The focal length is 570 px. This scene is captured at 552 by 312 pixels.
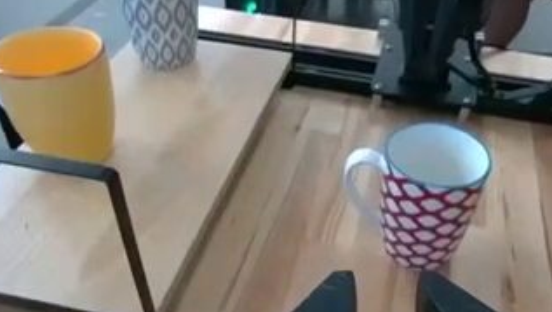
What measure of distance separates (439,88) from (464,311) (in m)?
0.630

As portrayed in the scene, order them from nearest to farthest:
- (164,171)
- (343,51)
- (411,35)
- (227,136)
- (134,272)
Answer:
1. (134,272)
2. (411,35)
3. (164,171)
4. (227,136)
5. (343,51)

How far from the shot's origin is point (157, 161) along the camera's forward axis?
0.529m

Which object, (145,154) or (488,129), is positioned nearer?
(145,154)

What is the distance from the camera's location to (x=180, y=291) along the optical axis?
1.525 feet

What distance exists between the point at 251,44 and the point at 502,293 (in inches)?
18.36

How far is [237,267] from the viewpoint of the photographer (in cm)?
48.4

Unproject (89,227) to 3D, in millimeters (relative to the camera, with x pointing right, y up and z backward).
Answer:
(-145, -57, -461)

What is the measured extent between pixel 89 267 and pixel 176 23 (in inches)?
11.75

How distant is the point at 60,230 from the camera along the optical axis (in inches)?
18.03

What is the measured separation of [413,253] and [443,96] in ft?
0.894

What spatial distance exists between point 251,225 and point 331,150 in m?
0.142

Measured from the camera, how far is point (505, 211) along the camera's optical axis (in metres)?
0.536

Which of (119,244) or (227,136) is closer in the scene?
(119,244)

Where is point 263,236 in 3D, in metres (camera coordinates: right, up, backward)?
(-0.010, -0.073, -0.515)

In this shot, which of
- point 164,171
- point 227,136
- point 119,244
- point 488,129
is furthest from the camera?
point 488,129

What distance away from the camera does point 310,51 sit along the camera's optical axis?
75.3 cm

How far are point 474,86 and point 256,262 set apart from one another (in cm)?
36.4

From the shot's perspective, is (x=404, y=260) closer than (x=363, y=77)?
Yes

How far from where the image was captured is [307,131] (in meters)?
0.645

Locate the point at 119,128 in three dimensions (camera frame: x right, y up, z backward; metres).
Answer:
(-0.149, 0.025, -0.568)

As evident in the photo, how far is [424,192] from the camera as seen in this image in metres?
0.412

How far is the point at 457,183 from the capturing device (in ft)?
1.473
